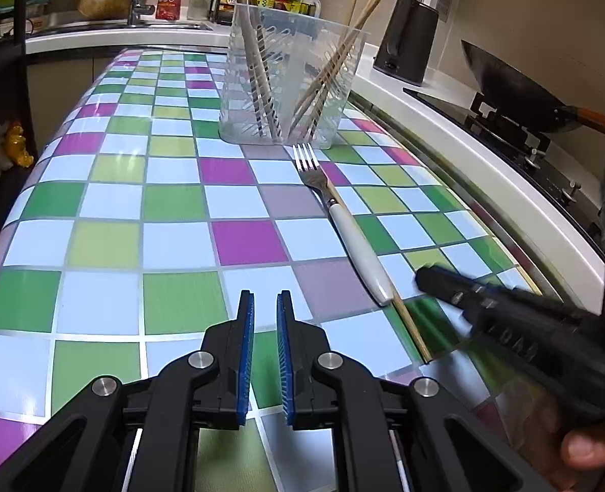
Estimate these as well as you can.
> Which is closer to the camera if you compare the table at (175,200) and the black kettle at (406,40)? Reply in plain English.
The table is nearer the lens.
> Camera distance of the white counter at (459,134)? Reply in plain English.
It's 44.1 cm away.
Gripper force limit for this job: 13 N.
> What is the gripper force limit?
13 N
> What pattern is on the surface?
It has a checkered pattern of green, purple and pale squares.
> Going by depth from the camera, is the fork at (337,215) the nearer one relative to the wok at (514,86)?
yep
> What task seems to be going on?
Sorting utensils, perhaps into the holder
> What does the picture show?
A black gripper reaches over a colorful checkered surface in a kitchen, with a fork, a chopstick and a clear plastic holder in front of it.
